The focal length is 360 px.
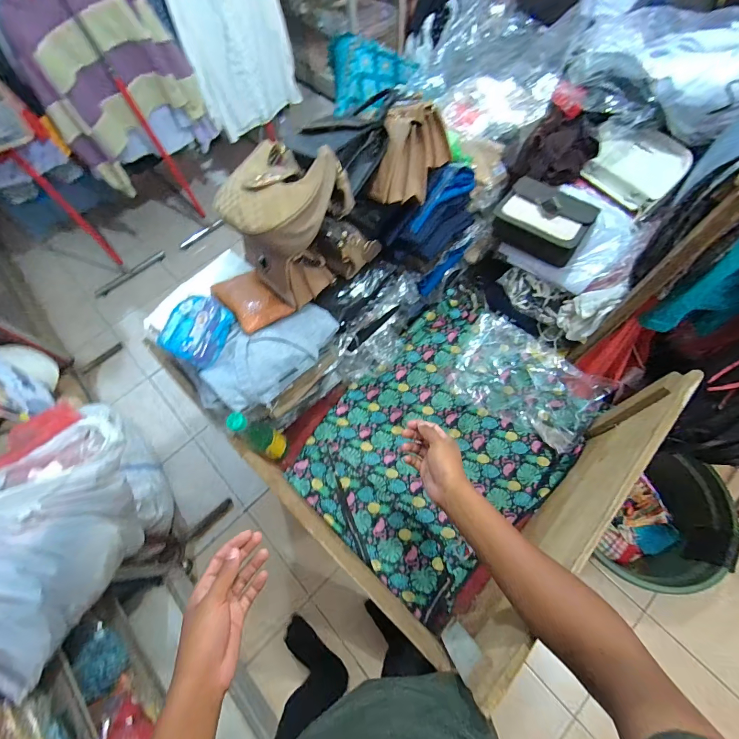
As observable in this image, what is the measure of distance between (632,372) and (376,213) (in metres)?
0.81

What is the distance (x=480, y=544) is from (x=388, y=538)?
37.0cm

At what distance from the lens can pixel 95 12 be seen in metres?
1.28

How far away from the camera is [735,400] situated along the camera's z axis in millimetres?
775

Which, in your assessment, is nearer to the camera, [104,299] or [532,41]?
[532,41]

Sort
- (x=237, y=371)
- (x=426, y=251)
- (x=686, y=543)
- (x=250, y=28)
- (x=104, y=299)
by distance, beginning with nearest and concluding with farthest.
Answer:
1. (x=237, y=371)
2. (x=426, y=251)
3. (x=686, y=543)
4. (x=250, y=28)
5. (x=104, y=299)

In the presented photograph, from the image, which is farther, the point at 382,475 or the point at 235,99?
the point at 235,99

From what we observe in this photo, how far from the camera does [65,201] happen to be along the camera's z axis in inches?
64.20

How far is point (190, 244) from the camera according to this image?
2.10 metres

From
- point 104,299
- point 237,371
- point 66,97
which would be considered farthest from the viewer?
point 104,299

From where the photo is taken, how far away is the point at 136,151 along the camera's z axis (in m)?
1.60

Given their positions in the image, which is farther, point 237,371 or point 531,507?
point 531,507

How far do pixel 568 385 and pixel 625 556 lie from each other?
829mm

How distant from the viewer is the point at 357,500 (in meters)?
0.81

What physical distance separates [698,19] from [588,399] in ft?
2.42

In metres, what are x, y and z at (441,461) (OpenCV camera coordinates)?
(0.102, 0.131, 0.509)

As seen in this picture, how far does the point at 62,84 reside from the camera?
1326 millimetres

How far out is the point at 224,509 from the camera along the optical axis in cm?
142.8

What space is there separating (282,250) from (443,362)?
20.32 inches

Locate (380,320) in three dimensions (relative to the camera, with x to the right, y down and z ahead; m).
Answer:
(0.025, -0.115, 0.844)

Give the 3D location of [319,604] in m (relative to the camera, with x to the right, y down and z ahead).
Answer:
(-0.181, 0.843, 1.280)

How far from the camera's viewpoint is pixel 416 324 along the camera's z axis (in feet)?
3.00

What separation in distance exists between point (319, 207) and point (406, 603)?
29.73 inches
